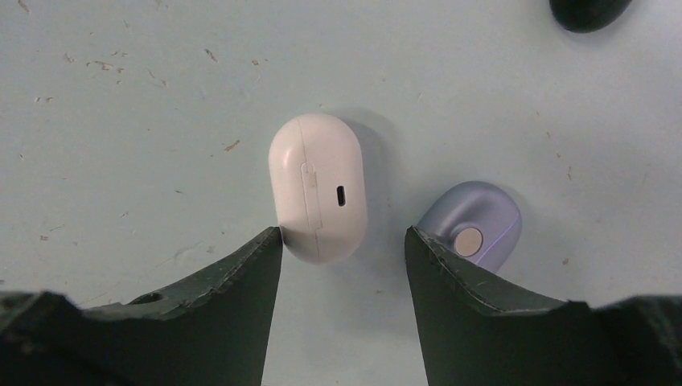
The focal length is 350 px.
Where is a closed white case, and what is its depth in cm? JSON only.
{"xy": [319, 185], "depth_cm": 14.0}
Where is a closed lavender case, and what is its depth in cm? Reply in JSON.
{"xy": [475, 229], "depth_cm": 16.3}
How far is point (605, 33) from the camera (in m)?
0.185
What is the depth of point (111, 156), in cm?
13.9
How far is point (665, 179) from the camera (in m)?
0.226
